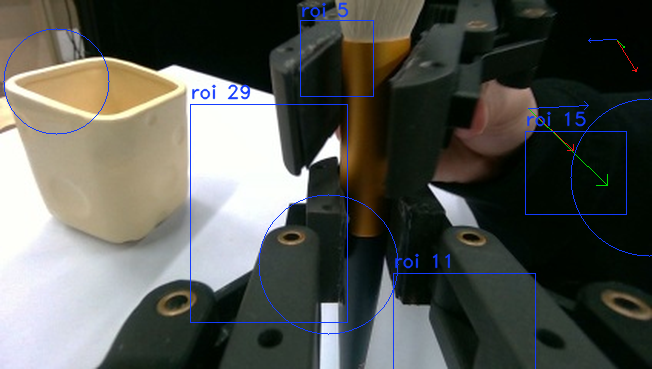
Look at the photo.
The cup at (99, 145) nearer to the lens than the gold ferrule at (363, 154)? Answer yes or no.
No.

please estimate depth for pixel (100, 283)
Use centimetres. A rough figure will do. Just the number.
23

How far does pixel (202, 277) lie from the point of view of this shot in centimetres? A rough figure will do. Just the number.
25

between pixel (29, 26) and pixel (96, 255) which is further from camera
pixel (29, 26)

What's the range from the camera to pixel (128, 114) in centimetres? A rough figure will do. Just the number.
20

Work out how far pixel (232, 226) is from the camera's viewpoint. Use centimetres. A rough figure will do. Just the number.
30

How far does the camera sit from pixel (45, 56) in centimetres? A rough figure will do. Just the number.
148

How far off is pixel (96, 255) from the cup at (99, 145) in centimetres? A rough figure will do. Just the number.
9

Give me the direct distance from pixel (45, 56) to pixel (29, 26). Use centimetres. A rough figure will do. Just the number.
12

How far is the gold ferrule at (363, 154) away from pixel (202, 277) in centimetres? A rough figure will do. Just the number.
21

